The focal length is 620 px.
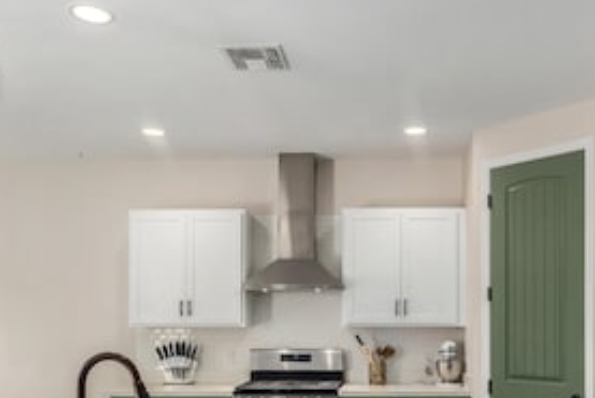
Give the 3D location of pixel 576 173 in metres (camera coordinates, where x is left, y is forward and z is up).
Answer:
(-1.67, 3.61, 0.15)

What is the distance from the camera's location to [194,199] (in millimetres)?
5361

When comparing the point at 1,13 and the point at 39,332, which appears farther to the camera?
the point at 39,332

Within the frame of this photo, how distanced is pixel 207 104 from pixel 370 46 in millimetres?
1314

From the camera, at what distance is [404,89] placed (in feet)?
11.7

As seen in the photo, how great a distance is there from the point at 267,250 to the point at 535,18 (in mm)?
3067

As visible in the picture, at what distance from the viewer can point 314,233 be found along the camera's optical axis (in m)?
4.98

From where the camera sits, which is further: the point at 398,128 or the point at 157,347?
the point at 157,347

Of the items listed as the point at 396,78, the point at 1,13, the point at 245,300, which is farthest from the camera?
the point at 245,300

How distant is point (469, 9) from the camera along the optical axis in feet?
8.58

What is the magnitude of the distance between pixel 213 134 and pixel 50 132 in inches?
44.4

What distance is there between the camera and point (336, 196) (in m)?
5.19

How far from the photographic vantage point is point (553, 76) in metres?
3.28

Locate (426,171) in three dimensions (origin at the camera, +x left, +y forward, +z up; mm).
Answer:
(-1074, 5100, 213)

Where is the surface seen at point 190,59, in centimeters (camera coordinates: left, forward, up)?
(50, 328, 66)

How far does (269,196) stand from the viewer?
5.29 m

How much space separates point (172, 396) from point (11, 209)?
224 centimetres

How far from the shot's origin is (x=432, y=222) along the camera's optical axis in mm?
4626

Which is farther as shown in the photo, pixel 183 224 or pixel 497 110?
pixel 183 224

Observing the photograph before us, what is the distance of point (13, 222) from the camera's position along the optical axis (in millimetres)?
5528

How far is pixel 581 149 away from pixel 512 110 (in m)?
0.49

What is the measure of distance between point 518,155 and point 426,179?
1182mm

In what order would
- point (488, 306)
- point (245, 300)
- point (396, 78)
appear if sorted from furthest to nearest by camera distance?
1. point (245, 300)
2. point (488, 306)
3. point (396, 78)
